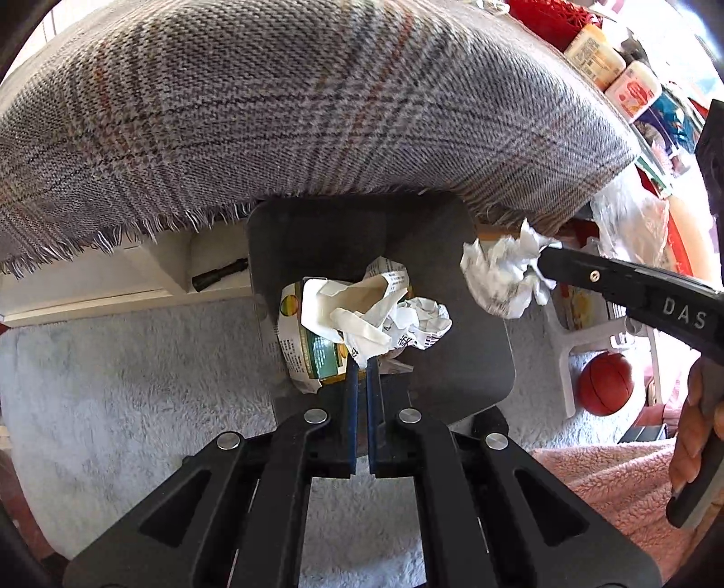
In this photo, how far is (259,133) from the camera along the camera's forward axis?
0.364 ft

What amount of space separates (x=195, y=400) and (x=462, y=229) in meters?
0.406

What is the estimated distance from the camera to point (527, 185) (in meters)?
0.195

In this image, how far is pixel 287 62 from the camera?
0.077m

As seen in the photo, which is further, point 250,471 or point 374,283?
point 374,283

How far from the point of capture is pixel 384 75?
0.092 metres

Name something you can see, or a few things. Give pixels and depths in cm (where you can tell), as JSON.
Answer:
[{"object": "printed paper wad", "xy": [426, 321], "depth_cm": 12.7}, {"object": "plaid fringed cloth", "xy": [317, 113], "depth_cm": 10.8}, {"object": "open dark bin", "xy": [475, 362]}, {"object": "fluffy grey rug", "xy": [136, 385], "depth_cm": 30.6}, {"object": "pink fleece", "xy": [611, 480]}, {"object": "crumpled white tissue", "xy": [344, 317]}]

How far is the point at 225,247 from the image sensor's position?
1.158 ft

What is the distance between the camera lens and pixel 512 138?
14.0cm

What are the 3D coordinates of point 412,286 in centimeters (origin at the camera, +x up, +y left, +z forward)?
(0.6, -5.8, 31.9)

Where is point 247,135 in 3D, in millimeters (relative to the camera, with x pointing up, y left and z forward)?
(74, 55, 110)

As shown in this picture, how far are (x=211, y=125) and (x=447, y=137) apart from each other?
0.126 m

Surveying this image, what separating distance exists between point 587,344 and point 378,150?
0.604 m

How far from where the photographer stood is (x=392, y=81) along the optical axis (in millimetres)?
96

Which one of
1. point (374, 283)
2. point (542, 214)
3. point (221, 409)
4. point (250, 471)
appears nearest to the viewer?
point (250, 471)

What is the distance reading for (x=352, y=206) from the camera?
0.706 feet

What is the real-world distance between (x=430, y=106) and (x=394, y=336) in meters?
0.113

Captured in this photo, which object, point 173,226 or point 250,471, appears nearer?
point 250,471
